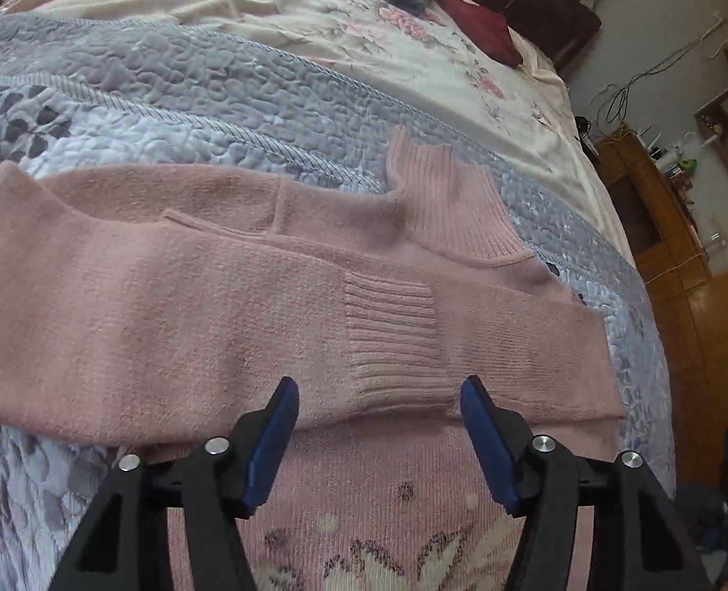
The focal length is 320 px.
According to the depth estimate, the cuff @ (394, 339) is 8.3 inches from the camera.
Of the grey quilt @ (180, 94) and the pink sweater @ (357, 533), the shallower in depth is the pink sweater.
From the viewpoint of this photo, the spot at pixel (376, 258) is 9.4 inches away.
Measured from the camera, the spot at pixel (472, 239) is 12.3 inches away.
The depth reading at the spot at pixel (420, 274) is 10.1 inches.
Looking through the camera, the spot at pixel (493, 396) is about 9.0 inches away.
